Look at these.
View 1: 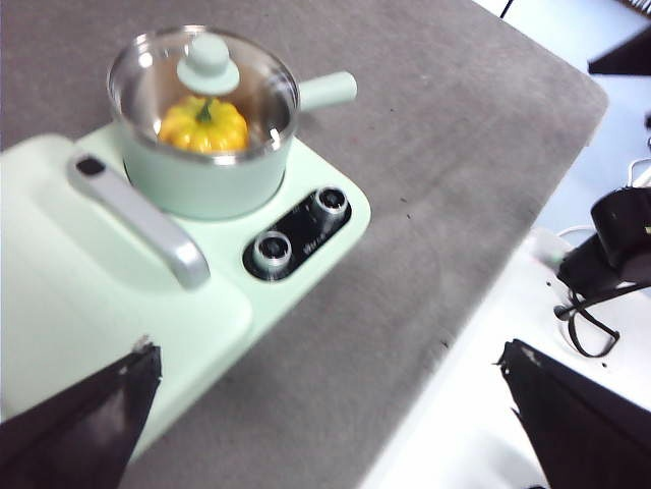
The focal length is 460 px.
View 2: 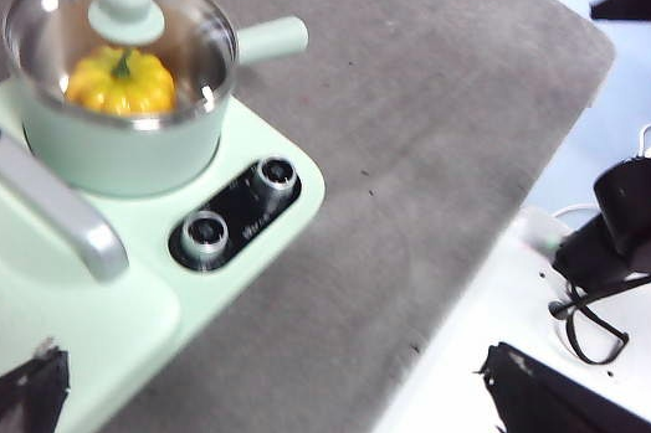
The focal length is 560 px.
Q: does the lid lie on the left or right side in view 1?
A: left
